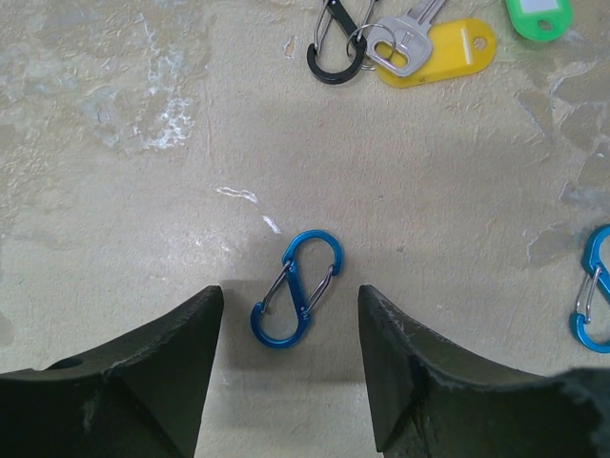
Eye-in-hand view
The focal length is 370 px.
Should the camera pan right to bring the green-tagged key located at 540,19 to the centre of the shot? -> Yes.
Would swinging the camera left bring the green-tagged key located at 540,19 closer to the middle of the image? -> No.
Put a dot at the midpoint of the yellow-tagged key located at 464,42 and the blue clip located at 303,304: is the yellow-tagged key located at 464,42 to the dot's left or right? -> Right.
To drag a cursor across this photo from the yellow-tagged key located at 464,42 to the blue clip, which way would you move the mouse, right or left? -> Left.
